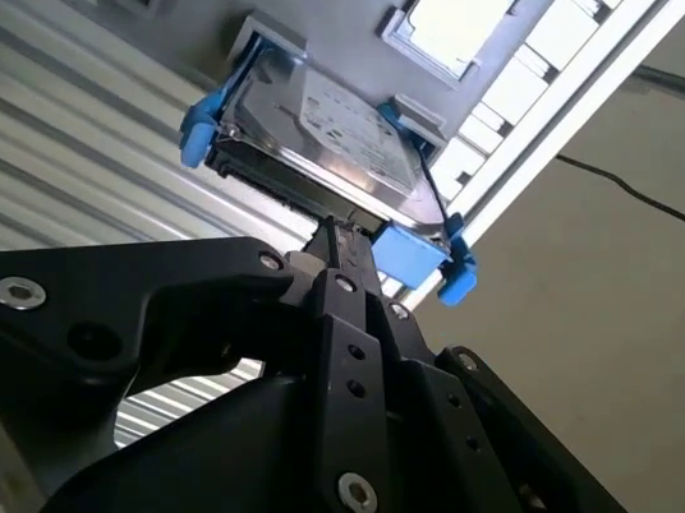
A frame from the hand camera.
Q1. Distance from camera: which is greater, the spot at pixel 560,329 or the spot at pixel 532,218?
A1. It's the spot at pixel 560,329.

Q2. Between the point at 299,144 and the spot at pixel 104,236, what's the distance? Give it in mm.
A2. 234 millimeters

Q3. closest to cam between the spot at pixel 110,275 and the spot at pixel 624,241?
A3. The spot at pixel 110,275, it seems.

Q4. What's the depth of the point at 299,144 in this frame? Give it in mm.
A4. Looks like 187 millimeters.

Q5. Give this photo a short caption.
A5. Black robot gripper working inside a metal case

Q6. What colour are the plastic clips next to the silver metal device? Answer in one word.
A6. Blue

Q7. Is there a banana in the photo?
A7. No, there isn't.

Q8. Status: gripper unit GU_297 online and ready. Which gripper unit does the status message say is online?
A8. The status message says gripper unit GU_297 is online.

